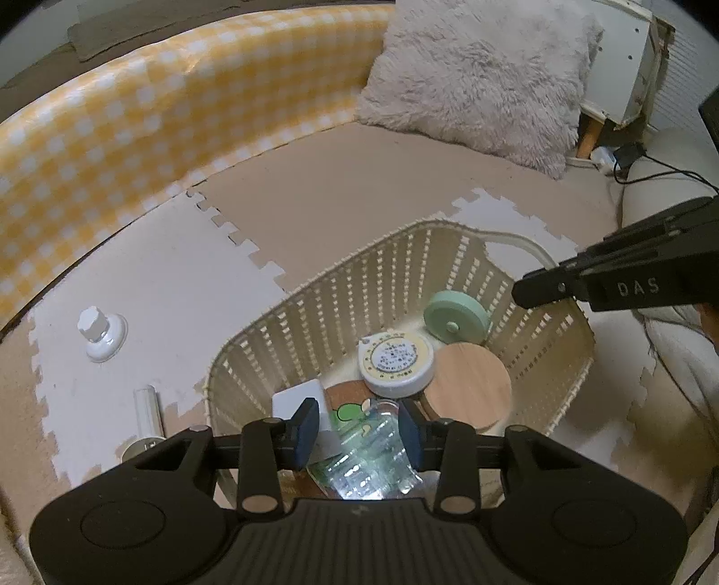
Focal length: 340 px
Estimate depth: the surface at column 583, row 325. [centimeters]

16.3

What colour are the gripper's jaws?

Black

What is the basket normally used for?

Holding or carrying things

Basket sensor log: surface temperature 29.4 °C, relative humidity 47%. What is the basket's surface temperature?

The basket's surface temperature is 29.4 °C.

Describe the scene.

A slatted basket holding several small items, including round objects and a clear, shiny item, sits on a floor of interlocking mats. A checked padded panel, a fluffy cushion and a white piece of furniture are behind it. Black gripper parts reach in from the bottom and right edges of the photo.

